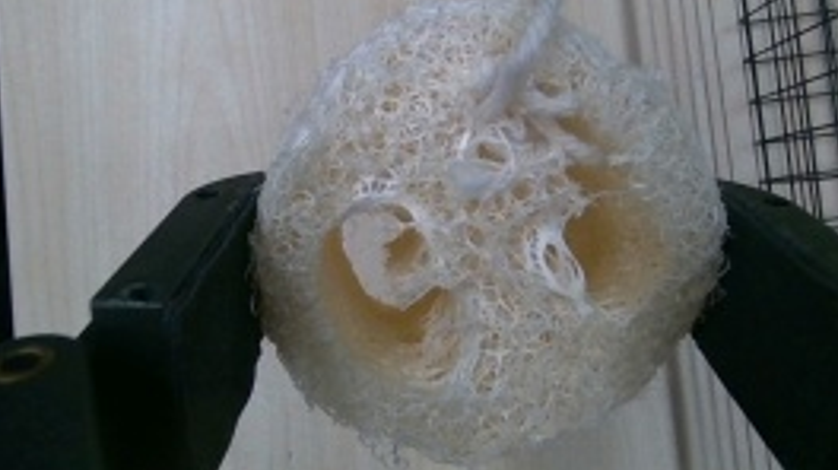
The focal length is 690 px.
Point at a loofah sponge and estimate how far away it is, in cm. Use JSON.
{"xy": [490, 233], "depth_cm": 7.3}
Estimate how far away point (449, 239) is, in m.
0.073
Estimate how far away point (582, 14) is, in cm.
22.6
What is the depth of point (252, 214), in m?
0.086
